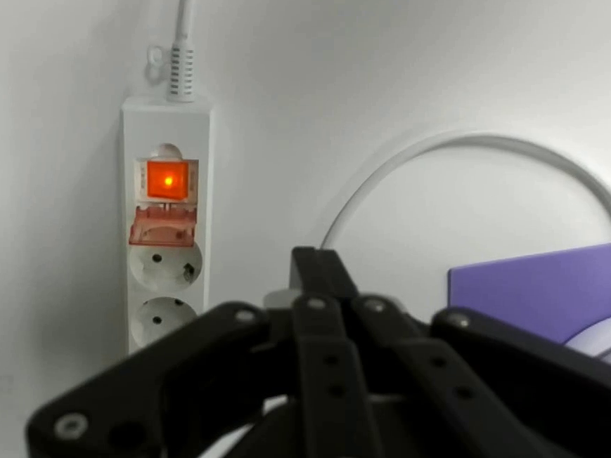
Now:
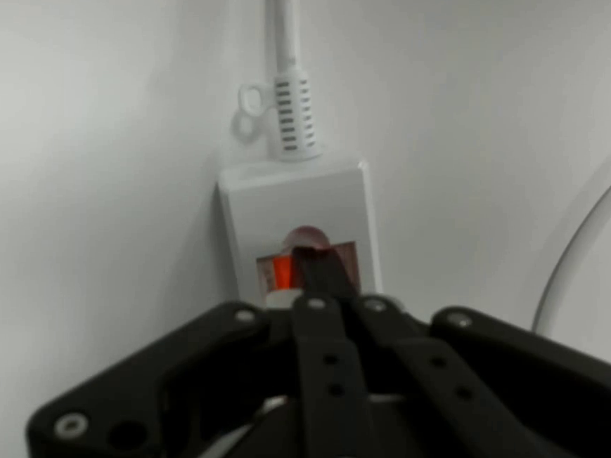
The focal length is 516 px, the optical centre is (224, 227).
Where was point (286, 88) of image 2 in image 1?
[177, 52]
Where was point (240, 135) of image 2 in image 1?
[149, 78]
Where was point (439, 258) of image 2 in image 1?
[266, 191]
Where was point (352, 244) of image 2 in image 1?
[197, 161]
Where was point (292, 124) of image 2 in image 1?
[177, 77]
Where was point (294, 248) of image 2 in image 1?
[162, 157]
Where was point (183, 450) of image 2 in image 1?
on the gripper
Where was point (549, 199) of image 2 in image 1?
[342, 167]
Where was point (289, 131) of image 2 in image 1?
[174, 81]
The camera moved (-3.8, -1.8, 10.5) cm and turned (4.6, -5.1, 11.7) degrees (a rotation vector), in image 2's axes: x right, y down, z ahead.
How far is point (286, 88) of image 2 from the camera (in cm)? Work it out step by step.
Match in image 1: (177, 52)
Lens distortion: small
Corrected for the turn = (177, 52) rotated by (-4.6, 5.1, -11.7) degrees = (194, 106)
Shift in x = 194 - 286 = -92 px
Pixels from centre = 194 - 224 = -30 px
Depth = (focal length · move right - pixels from centre · move ahead) / shift = (516 · (-3.8) - (-30) · 10.5) / (-92) = (-1960.8 - (-315)) / (-92) = -1645.8 / (-92) = 17.9 cm
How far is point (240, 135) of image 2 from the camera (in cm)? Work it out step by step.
Match in image 1: (149, 78)
Lens distortion: small
Corrected for the turn = (149, 78) rotated by (-4.6, 5.1, -11.7) degrees = (172, 136)
Shift in x = 172 - 240 = -68 px
Pixels from centre = 172 - 224 = -52 px
Depth = (focal length · move right - pixels from centre · move ahead) / shift = (516 · (-3.8) - (-52) · 10.5) / (-68) = (-1960.8 - (-546)) / (-68) = -1414.8 / (-68) = 20.8 cm
